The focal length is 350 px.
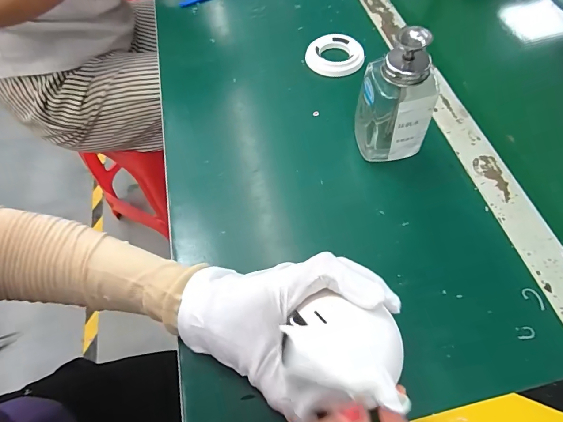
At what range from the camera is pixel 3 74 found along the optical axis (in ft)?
2.06

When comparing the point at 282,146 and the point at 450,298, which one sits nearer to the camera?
the point at 450,298

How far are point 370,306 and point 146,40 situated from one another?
828 millimetres

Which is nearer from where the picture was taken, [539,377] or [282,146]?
[539,377]

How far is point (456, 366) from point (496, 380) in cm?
2.8

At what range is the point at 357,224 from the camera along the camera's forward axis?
1.063ft

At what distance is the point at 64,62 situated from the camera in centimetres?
63.4

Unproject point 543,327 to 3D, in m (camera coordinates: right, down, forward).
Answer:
(0.205, 0.092, 0.272)

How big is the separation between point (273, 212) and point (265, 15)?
334 mm

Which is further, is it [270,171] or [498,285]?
[270,171]

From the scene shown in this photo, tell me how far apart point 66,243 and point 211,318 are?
0.468ft

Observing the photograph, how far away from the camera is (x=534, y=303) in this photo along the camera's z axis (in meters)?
0.28

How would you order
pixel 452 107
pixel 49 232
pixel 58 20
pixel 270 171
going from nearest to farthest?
1. pixel 49 232
2. pixel 270 171
3. pixel 452 107
4. pixel 58 20

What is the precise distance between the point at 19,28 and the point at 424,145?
2.242 feet

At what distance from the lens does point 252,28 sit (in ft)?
1.60

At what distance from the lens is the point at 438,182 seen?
34.7cm

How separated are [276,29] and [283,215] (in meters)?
0.30

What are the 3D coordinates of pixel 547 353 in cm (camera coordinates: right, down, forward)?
(20.1, 10.8, 26.3)

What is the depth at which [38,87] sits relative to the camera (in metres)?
0.64

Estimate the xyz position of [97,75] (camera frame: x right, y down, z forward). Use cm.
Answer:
(-35.0, -25.7, 65.9)

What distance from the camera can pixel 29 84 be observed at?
64.0cm

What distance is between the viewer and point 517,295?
286 millimetres

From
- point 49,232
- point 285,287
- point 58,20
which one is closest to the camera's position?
point 285,287
